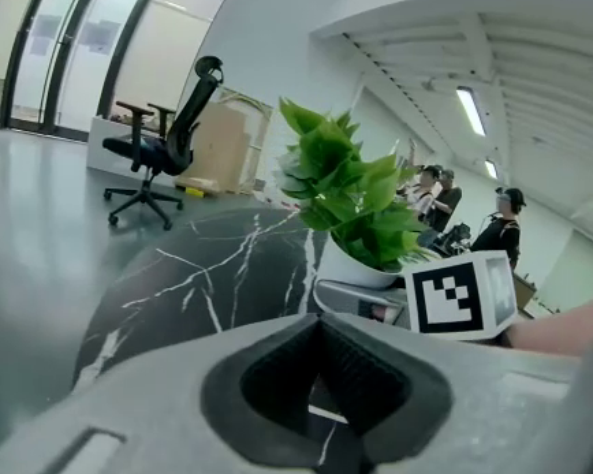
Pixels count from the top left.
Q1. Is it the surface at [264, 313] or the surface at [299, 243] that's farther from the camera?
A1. the surface at [299, 243]

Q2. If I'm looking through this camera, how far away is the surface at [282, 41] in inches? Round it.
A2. 80 in

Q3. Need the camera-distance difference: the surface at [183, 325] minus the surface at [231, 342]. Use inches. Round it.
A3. 4 in

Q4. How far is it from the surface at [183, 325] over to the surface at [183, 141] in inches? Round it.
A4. 57 in

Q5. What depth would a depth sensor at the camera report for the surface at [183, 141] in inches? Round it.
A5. 49 in

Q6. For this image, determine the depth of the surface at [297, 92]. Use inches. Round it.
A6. 98 in

